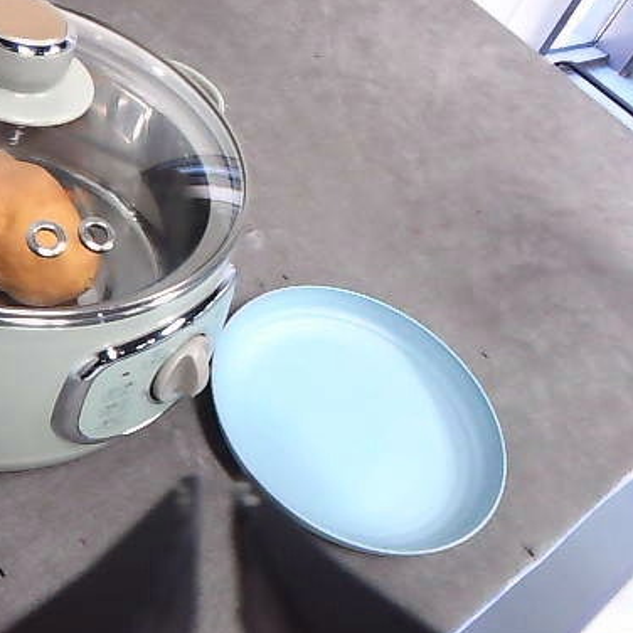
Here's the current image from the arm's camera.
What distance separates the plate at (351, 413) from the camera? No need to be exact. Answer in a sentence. I'd say 496 mm.
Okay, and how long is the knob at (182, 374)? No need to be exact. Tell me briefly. Around 36 mm long.
